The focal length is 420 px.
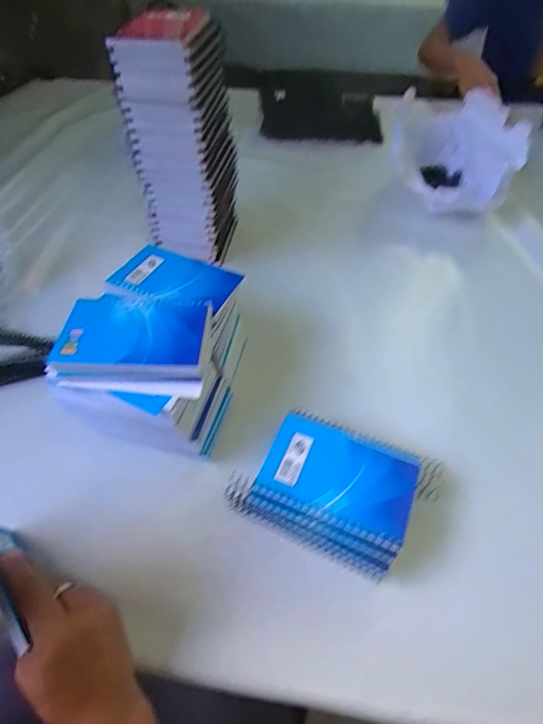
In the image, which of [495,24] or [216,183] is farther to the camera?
[495,24]

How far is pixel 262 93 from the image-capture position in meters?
0.993

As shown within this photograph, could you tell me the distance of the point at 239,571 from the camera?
371 millimetres

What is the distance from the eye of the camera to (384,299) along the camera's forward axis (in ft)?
2.110

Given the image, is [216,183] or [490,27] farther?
[490,27]

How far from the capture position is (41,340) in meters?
0.522

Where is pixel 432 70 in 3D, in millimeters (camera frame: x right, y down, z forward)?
(432, -781, 1113)

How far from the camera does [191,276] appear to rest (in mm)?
467

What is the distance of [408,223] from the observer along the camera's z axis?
0.716 metres

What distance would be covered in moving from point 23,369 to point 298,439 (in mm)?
343

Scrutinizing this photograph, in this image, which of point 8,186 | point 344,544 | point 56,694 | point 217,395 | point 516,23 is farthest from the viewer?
point 516,23

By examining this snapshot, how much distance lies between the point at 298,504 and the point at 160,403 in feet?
0.481

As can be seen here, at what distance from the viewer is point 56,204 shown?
745mm

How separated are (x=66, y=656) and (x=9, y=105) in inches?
47.40

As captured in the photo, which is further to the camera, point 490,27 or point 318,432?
point 490,27

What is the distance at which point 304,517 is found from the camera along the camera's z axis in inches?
14.04

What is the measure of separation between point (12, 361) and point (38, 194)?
39.2 cm

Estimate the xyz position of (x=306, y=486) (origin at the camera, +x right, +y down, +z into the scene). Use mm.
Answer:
(31, 108, 364)

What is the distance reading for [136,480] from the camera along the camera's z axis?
0.429 metres

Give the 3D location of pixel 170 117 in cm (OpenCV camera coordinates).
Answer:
(-11.8, -28.6, 48.7)

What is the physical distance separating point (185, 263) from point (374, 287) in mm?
308

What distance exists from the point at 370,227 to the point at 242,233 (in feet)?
0.718

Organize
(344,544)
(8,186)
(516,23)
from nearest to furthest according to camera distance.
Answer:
(344,544) < (8,186) < (516,23)
